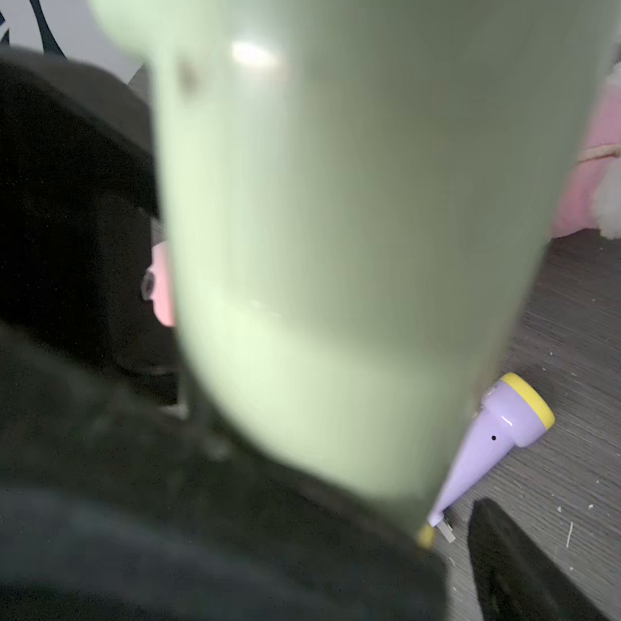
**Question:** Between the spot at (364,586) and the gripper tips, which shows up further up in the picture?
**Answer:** The gripper tips.

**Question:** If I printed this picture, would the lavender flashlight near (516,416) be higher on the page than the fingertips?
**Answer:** Yes.

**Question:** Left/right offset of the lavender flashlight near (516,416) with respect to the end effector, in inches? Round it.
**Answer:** 5 in to the right.

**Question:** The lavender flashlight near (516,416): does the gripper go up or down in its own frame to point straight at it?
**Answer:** Down.

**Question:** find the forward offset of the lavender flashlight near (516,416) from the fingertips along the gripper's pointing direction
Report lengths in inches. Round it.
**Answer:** Approx. 6 in.

